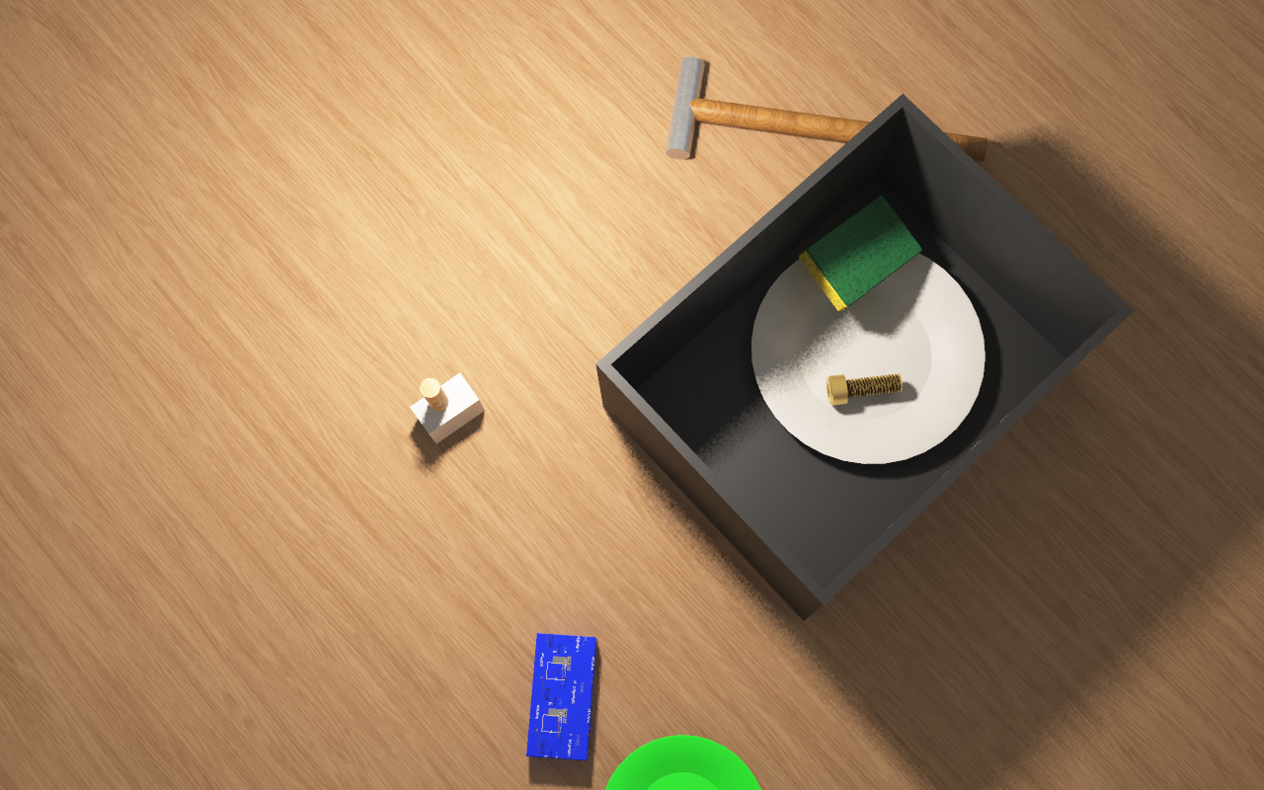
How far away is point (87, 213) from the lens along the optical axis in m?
1.480

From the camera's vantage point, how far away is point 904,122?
4.360ft

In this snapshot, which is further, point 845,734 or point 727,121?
point 727,121

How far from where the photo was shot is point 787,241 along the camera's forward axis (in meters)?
1.397

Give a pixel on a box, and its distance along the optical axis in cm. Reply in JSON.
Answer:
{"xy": [562, 696], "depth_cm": 132.0}

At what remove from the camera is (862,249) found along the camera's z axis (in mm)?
1380

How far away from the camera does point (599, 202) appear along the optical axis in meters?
1.471

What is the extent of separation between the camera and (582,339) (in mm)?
1434

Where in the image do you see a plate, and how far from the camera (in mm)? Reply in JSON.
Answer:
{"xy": [865, 343], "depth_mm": 1419}

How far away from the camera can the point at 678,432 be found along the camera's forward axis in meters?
1.404

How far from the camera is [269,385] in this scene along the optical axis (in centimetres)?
142.8

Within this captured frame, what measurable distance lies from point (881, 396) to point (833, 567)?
18.5 cm

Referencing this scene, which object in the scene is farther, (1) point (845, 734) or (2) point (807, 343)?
(2) point (807, 343)

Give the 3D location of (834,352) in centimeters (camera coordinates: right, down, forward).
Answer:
(21.2, -4.5, 141.8)

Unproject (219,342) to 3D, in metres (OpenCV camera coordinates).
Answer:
(-0.439, -0.056, 1.441)

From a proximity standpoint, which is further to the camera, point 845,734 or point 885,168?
point 885,168

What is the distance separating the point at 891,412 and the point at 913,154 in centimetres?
26.3

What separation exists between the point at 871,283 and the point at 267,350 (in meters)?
0.637

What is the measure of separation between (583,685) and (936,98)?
74.1cm
